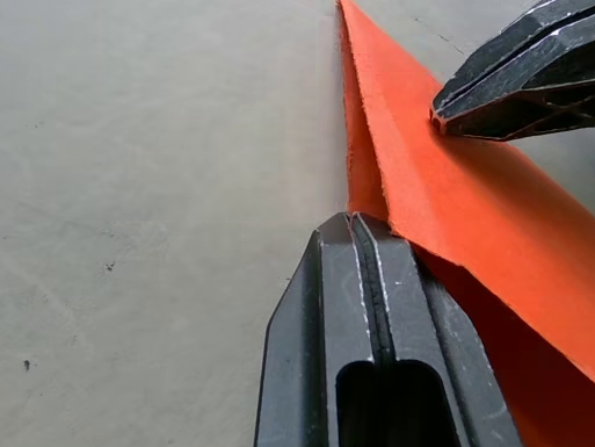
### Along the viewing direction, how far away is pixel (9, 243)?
9 cm

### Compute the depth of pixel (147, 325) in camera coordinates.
9 cm

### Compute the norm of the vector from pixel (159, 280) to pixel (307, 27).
10 cm

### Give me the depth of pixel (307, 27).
15 cm

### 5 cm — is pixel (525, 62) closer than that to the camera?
no

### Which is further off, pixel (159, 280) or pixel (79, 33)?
pixel (79, 33)

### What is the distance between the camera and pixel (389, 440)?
6 cm

